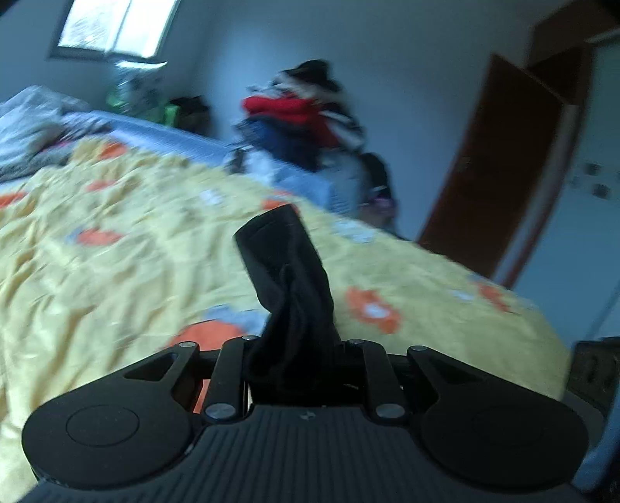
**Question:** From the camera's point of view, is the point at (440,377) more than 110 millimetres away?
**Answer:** No

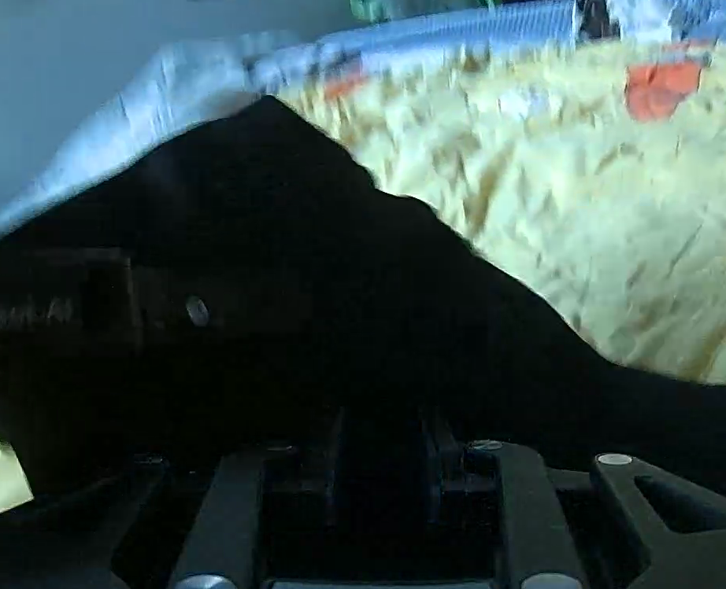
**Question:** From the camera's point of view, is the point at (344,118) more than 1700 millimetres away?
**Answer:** No

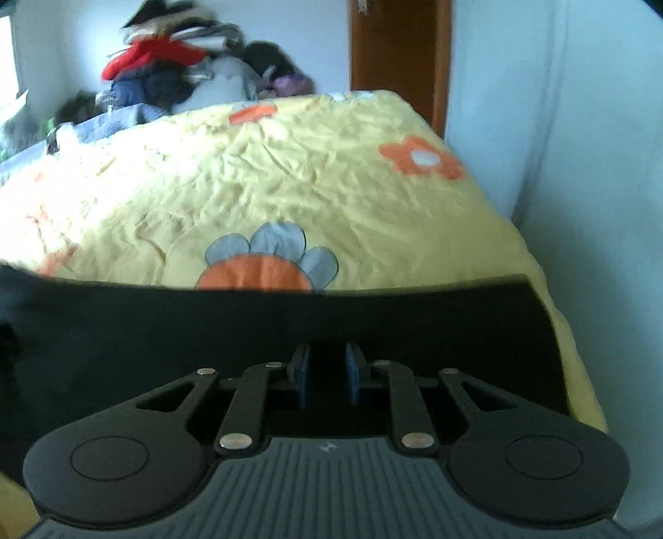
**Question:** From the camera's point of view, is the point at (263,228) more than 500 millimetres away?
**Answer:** No

